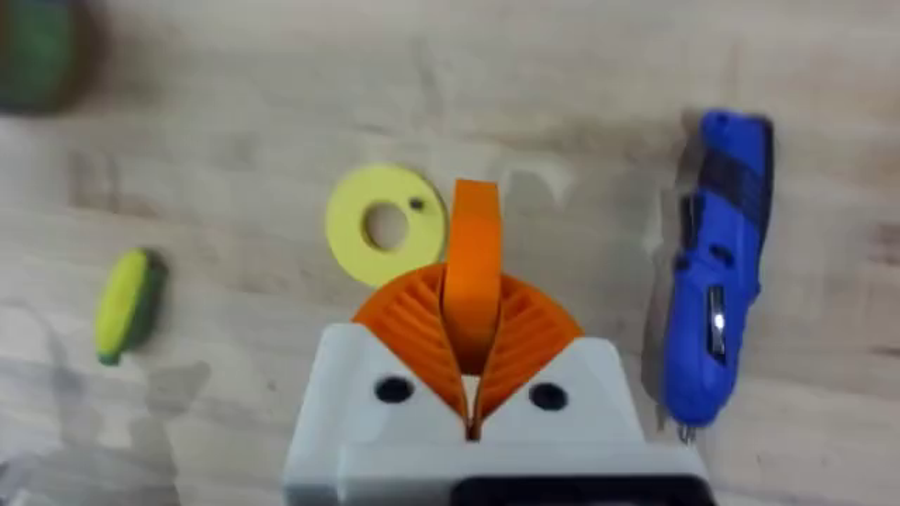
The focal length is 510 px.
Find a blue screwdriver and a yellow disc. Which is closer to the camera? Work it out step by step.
Blue screwdriver: at (726, 208), depth ≈ 32.8 cm
Yellow disc: at (383, 183), depth ≈ 37.6 cm
Comparison: 32.8 < 37.6
Answer: blue screwdriver
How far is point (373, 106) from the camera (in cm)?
38.5
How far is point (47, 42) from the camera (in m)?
0.363
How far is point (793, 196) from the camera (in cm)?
35.7
